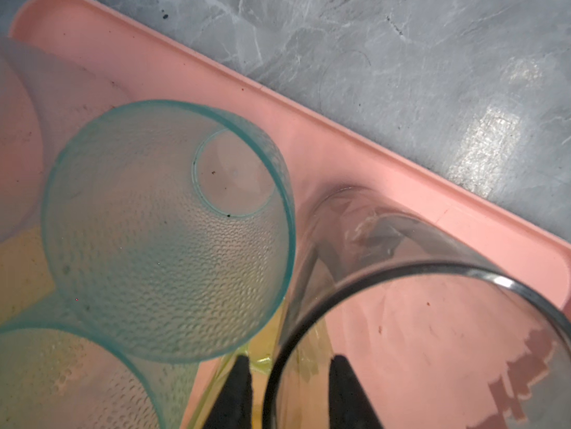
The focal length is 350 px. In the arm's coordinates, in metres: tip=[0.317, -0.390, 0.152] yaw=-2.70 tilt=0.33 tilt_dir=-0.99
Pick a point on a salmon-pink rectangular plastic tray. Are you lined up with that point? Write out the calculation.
Salmon-pink rectangular plastic tray: pixel (62, 21)
Spot straight below the gripper: (293, 375)
Offset right in the image ≈ -0.139 m
Offset up in the image ≈ 0.120 m
Image right, in the arm's axes = (cos(yaw), sin(yaw)) = (cos(-2.70), sin(-2.70)) = (-0.904, -0.427)
Image up, in the arm's axes = (-sin(yaw), cos(yaw)) = (0.427, -0.904)
Move = offset right * image right + offset up * image up = -0.139 * (-0.904, -0.427) + 0.120 * (0.427, -0.904) = (0.177, -0.049) m
Goal = tip + move = (0.317, -0.390) + (0.177, -0.049) = (0.494, -0.439) m
Distance to move = sqrt(0.177^2 + (-0.049)^2) = 0.184 m
Lined up (within 0.02 m)? 0.184 >= 0.02, so no
